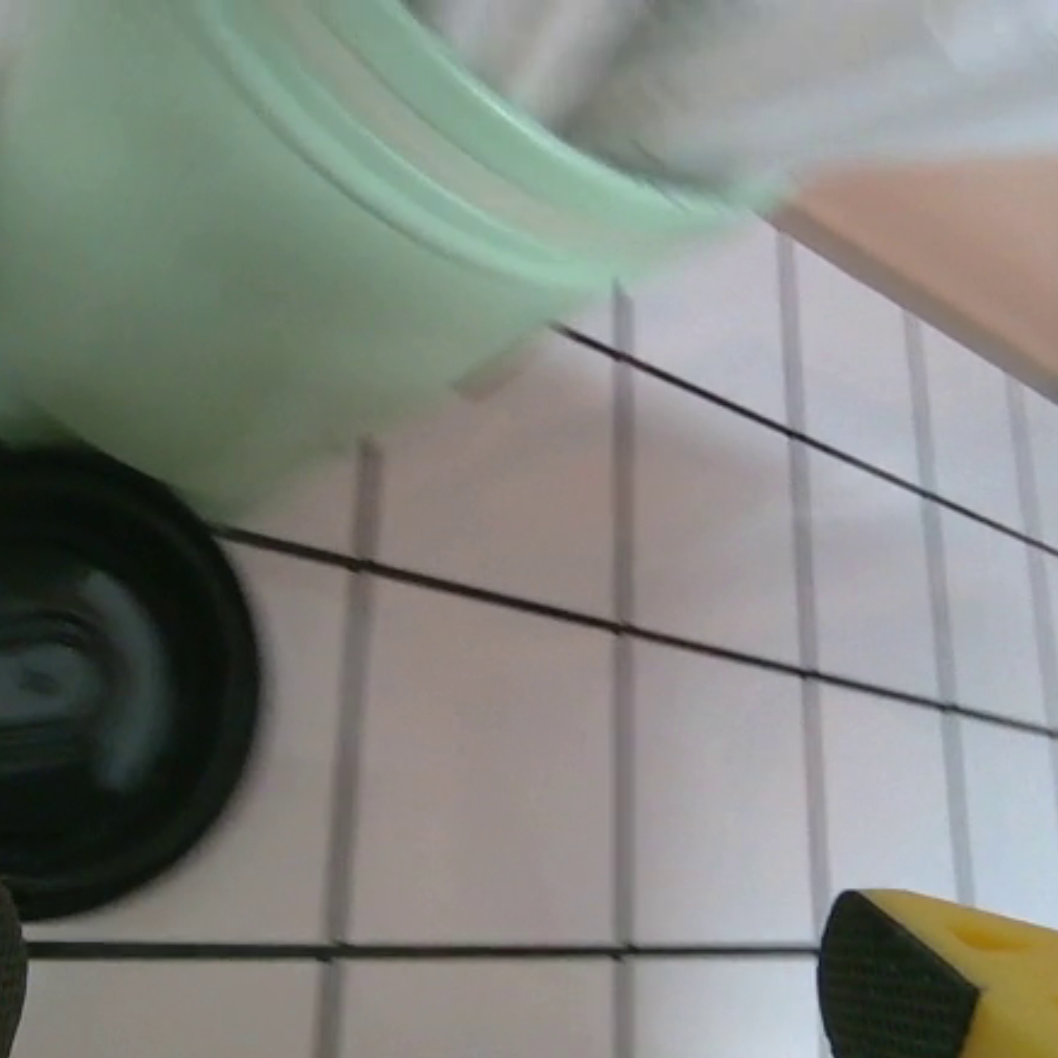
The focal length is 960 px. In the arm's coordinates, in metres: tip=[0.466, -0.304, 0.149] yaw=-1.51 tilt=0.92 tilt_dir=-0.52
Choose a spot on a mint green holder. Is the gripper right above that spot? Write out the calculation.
Mint green holder: at (254, 223)
Spot straight below the gripper: (84, 891)
Offset right in the image: about -0.013 m (as if seen from straight overhead; perspective puts the point's pixel right of the landing spot)
Offset up in the image: about 0.086 m
Image right, in the arm's axes = (cos(yaw), sin(yaw)) = (cos(-1.51), sin(-1.51)) = (0.061, -0.998)
Image up, in the arm's axes = (-sin(yaw), cos(yaw)) = (0.998, 0.061)
Move = offset right * image right + offset up * image up = -0.013 * (0.061, -0.998) + 0.086 * (0.998, 0.061) = (0.085, 0.018) m
Target = tip + move = (0.466, -0.304) + (0.085, 0.018) = (0.551, -0.286) m
Length of the move = sqrt(0.085^2 + 0.018^2) = 0.087 m
Lined up (within 0.02 m)? 0.087 >= 0.02, so no
